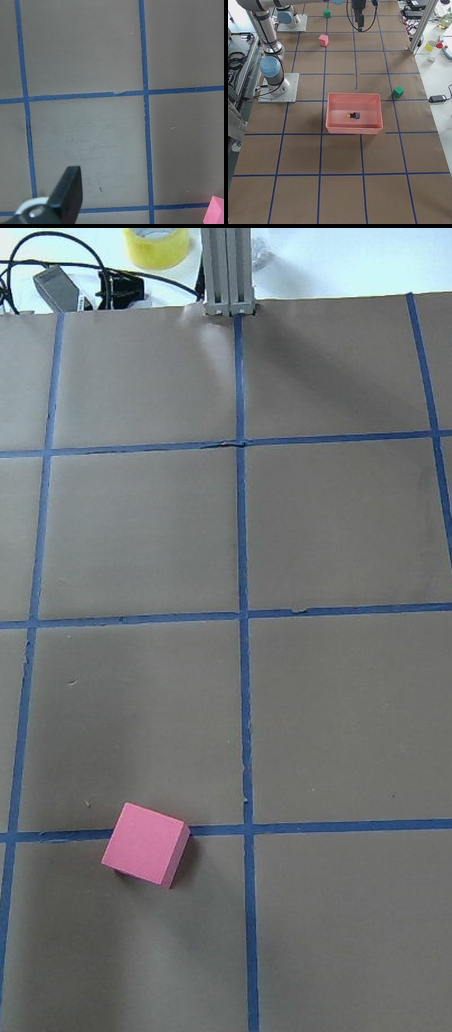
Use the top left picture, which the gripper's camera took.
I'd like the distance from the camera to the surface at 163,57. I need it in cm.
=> I'd say 49.5 centimetres.
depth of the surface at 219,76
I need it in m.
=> I'd say 0.486 metres.
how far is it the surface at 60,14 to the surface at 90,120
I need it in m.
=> Close to 0.212 metres.
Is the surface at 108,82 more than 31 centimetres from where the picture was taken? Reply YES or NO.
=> YES
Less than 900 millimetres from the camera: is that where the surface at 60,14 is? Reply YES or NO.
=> YES
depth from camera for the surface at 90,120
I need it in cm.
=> It's 52.5 centimetres away.
